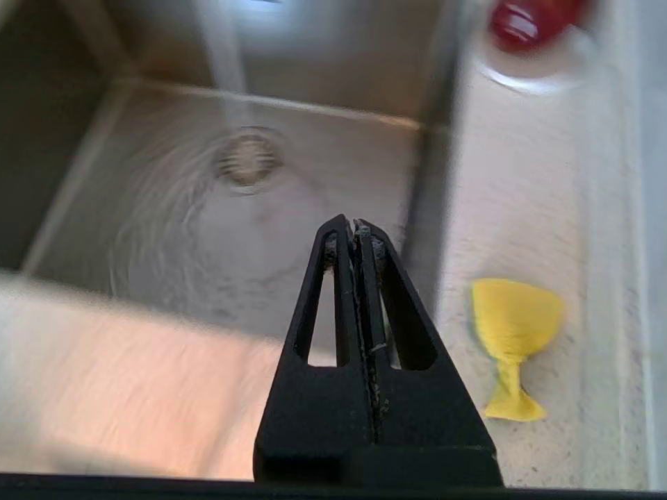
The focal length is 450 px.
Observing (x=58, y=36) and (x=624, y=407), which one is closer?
(x=624, y=407)

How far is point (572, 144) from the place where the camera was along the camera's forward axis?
1.246 ft

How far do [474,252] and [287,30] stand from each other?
389 millimetres

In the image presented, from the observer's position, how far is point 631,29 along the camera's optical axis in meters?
0.401

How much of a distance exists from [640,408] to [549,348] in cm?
5.8

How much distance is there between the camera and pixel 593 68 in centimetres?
39.9

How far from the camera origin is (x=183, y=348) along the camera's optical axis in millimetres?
317

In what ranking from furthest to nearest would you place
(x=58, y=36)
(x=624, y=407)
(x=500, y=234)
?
1. (x=58, y=36)
2. (x=500, y=234)
3. (x=624, y=407)

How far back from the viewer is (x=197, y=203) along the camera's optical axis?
64.9cm

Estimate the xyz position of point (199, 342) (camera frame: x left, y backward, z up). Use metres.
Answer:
(0.098, -0.318, -0.067)

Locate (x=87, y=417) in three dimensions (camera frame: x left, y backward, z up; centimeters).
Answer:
(17.0, -29.8, -11.6)

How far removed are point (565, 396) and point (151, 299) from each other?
19.36 inches

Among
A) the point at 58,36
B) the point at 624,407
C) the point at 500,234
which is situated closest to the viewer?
the point at 624,407

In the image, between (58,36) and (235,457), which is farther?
(58,36)

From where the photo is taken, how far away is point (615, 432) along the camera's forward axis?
0.890 feet

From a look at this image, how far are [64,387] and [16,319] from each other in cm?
7.3

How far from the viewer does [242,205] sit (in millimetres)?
648

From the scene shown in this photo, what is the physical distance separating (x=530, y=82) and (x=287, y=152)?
37.3 centimetres

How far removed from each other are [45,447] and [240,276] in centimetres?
33.3

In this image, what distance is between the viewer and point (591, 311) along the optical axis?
31.5 centimetres

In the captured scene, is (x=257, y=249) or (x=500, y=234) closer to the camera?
(x=500, y=234)

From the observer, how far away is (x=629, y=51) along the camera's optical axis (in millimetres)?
399

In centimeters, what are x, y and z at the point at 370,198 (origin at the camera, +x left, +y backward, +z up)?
(-5.1, -64.3, 7.3)
